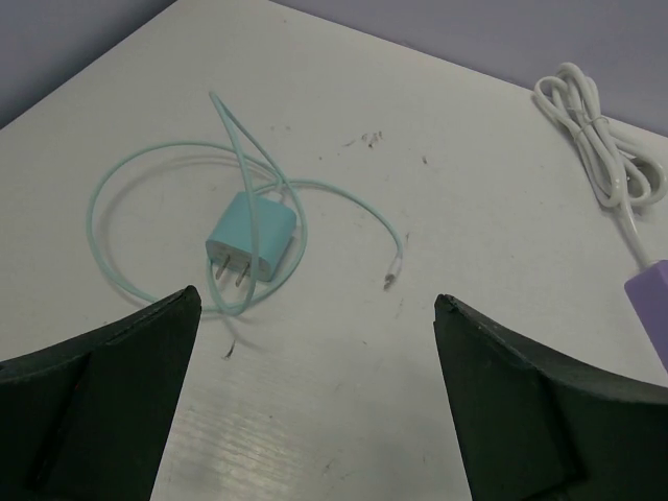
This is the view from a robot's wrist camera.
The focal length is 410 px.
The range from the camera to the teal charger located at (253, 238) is 9 in.
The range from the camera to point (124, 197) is 11 in.
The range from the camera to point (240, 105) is 14 in.
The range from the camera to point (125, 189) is 11 in.
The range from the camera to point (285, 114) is 14 in.
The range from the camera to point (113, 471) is 4 in.
